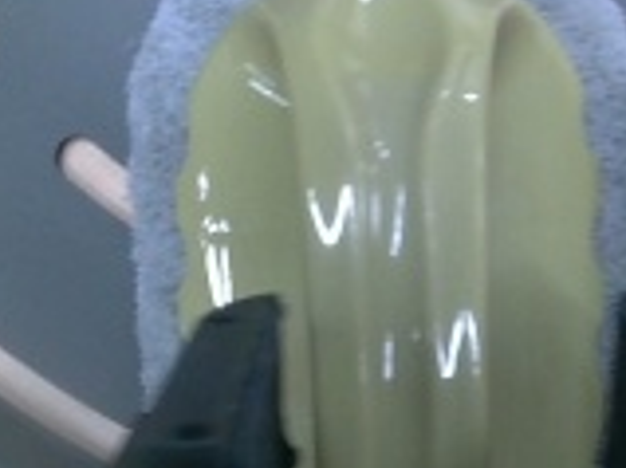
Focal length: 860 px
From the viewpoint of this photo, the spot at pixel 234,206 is 10.8 cm away.
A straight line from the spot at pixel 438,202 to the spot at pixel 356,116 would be 1.3 cm long.
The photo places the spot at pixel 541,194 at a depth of 9.6 cm.
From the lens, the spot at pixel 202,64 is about 11.1 cm away.
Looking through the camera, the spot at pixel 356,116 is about 9.4 cm away.
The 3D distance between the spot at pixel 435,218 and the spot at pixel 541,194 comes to 1.4 cm.
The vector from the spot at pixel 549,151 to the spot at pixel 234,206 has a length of 3.9 cm.
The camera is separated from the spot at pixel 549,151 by 9.7 cm.
